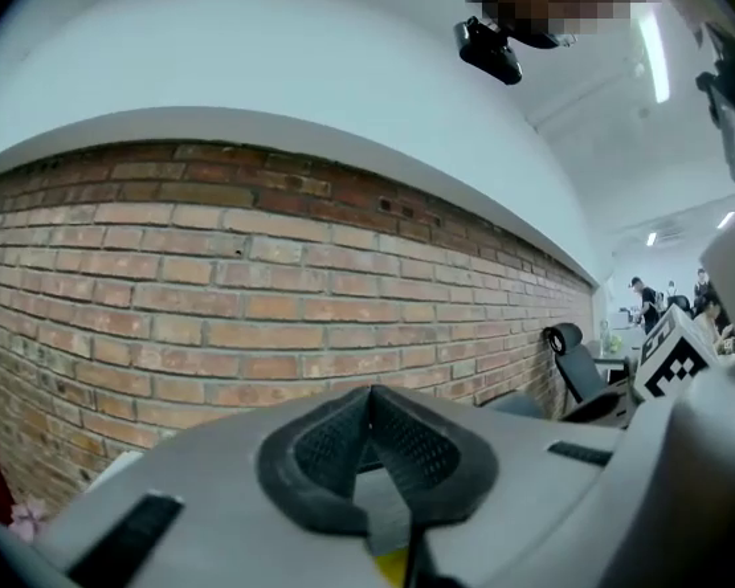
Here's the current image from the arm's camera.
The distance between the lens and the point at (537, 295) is 0.847 m.
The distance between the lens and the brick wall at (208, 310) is 0.320 m.
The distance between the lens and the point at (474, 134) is 0.550 m.
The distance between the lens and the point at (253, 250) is 0.367 m.
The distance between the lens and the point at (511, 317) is 0.710 m.
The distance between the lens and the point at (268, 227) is 0.383 m.
